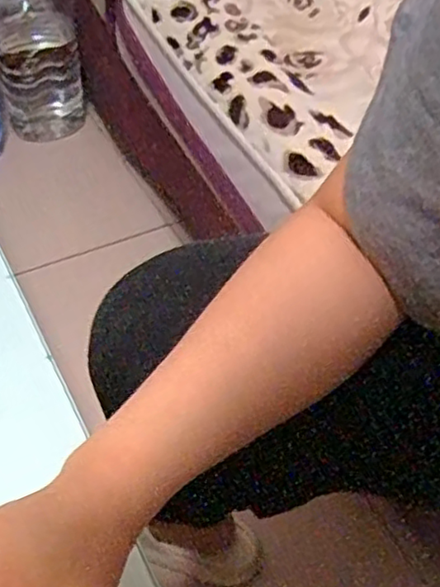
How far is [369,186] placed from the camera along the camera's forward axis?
1.081 feet

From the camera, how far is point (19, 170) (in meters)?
1.361

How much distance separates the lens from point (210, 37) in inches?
33.65

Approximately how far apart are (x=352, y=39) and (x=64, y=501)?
0.812m

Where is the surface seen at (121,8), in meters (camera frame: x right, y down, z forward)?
(-0.156, -0.412, 1.024)

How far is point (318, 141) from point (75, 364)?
0.663 m

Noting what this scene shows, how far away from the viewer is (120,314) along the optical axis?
17.83 inches

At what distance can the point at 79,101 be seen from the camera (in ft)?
4.610

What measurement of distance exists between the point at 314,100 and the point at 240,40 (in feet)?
0.472

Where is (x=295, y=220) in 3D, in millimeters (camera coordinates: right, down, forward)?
(40, -37, 380)

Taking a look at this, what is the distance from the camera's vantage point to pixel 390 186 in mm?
321

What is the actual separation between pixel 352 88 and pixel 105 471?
65.4 cm

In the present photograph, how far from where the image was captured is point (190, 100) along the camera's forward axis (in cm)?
82.0

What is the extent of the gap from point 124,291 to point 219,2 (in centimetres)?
58.2

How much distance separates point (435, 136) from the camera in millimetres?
299

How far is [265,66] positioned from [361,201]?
520 millimetres

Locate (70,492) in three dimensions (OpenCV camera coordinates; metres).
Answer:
(-0.058, 0.078, 0.228)

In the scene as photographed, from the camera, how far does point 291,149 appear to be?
726mm
